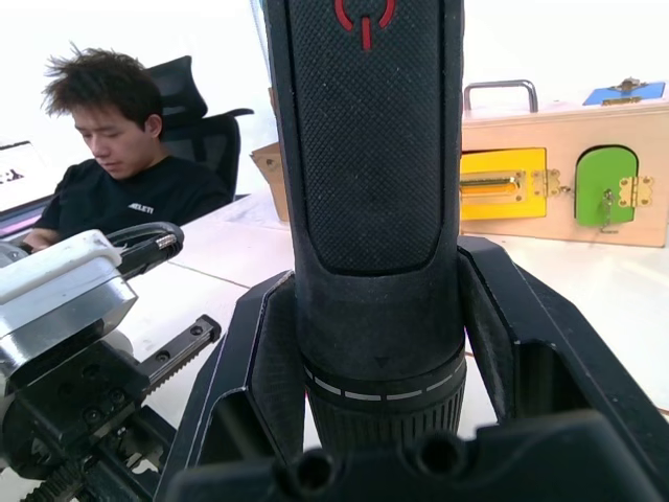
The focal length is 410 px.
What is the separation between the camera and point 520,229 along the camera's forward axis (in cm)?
40.3

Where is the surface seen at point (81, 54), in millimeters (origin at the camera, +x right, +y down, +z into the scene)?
(-545, -416, 869)

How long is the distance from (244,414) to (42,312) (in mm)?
82

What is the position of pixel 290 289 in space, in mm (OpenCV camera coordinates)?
(-10, 9, 91)

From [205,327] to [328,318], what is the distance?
0.130m

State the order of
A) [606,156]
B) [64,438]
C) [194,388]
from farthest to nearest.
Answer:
[606,156] → [64,438] → [194,388]

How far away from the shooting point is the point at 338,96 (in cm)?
6.3

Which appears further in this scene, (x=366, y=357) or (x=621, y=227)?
(x=621, y=227)

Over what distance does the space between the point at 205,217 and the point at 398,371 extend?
60.3cm

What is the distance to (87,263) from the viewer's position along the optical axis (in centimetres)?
12.2

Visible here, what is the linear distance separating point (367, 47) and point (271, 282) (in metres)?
0.051

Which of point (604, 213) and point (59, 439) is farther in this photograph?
point (604, 213)

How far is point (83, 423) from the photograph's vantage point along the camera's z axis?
13.7cm

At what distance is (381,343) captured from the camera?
0.076 meters

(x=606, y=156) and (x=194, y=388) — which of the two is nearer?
(x=194, y=388)

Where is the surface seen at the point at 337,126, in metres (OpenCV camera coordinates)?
(0.000, -0.019, 0.065)

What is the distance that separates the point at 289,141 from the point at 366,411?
5.4 centimetres

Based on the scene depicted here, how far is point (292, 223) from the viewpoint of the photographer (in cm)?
7.7

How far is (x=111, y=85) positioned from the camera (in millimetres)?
860

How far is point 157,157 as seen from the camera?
1013mm

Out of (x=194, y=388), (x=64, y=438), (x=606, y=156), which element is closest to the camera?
(x=194, y=388)

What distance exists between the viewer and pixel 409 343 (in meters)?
0.077
